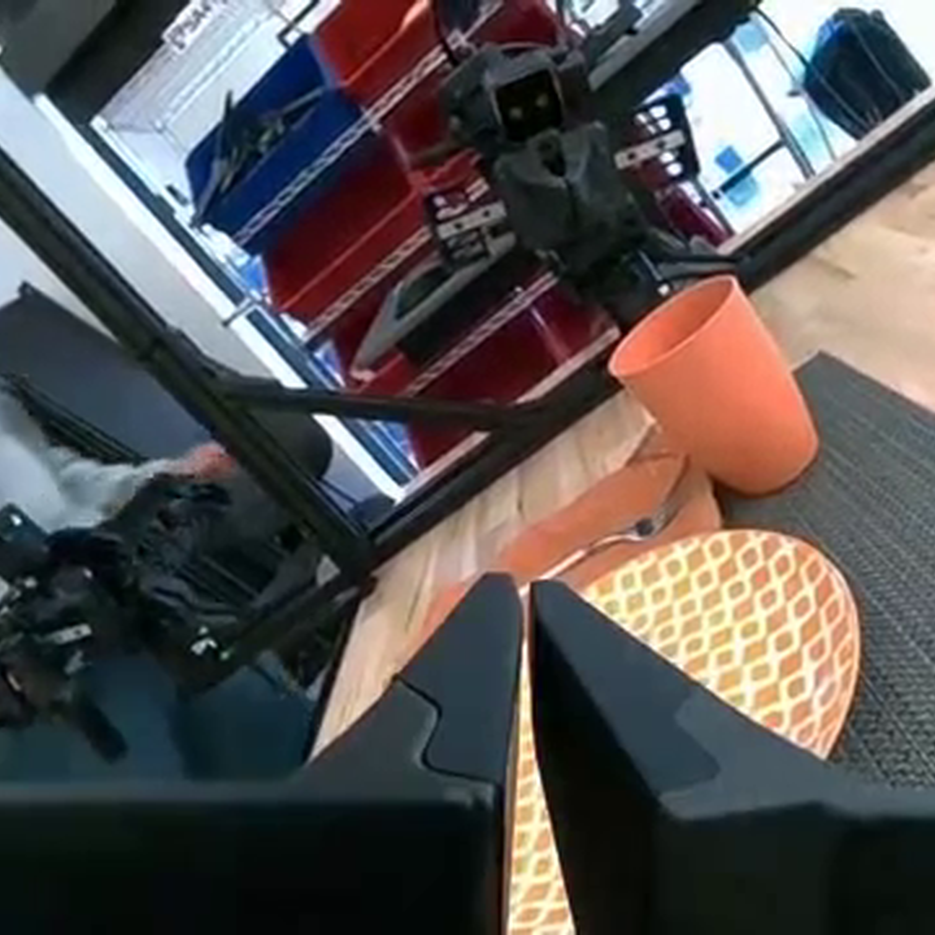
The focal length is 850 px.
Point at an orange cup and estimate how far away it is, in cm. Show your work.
Pixel: (699, 364)
Endpoints: (658, 309), (798, 473)
Apparent size = sqrt((798 - 658)^2 + (473 - 309)^2) = 216 px
Physical size: about 11.7 cm
Distance = focal length * physical size / apparent size = 850 * 11.7 / 216 = 46.0 cm
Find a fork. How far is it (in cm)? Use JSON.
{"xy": [637, 528], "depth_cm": 50.2}
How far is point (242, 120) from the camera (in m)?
1.076
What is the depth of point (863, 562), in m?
0.364
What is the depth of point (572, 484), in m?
0.648
